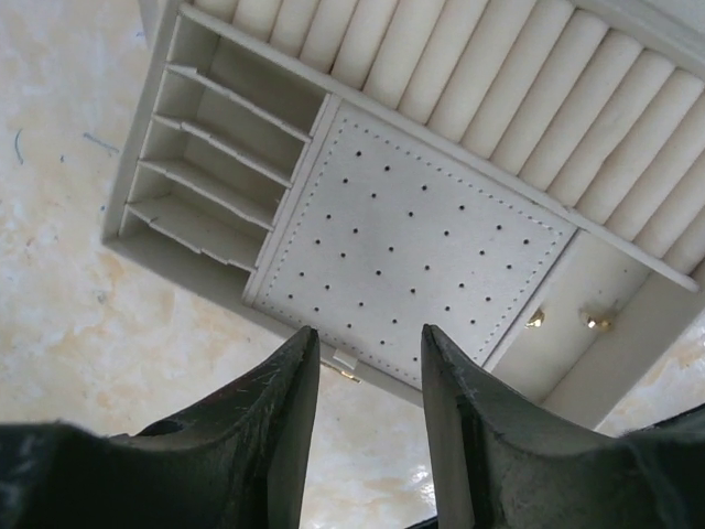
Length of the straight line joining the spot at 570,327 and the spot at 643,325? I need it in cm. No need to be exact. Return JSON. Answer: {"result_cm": 4}
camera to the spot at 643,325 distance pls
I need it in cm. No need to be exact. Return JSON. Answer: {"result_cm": 20}
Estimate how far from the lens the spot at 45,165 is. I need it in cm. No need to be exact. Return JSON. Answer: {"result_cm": 29}
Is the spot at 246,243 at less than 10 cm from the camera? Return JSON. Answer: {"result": false}
